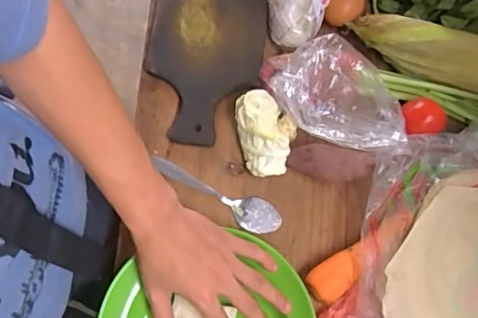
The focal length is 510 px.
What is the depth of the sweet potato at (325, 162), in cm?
57.2
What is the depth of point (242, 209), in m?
0.56
